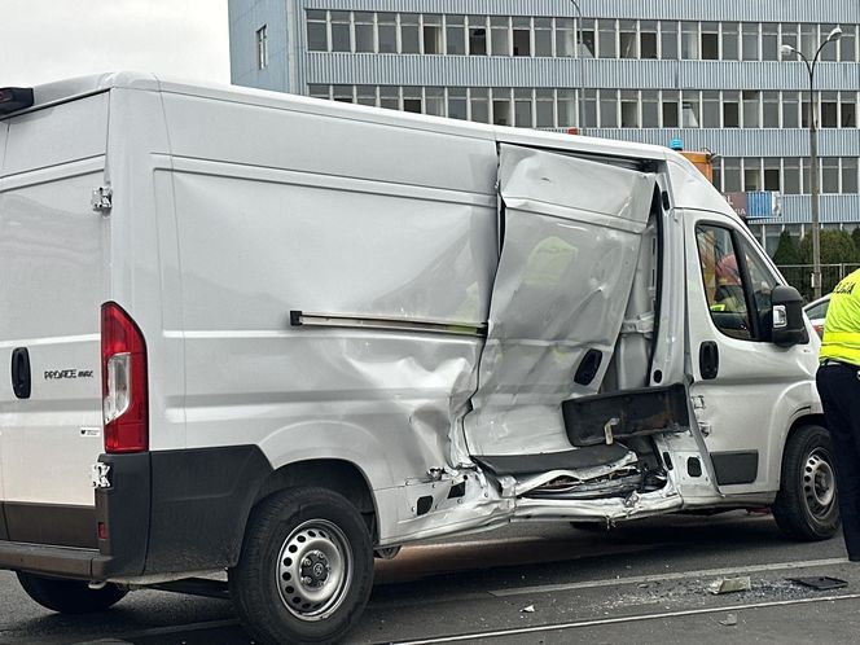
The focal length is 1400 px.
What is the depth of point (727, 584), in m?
7.590
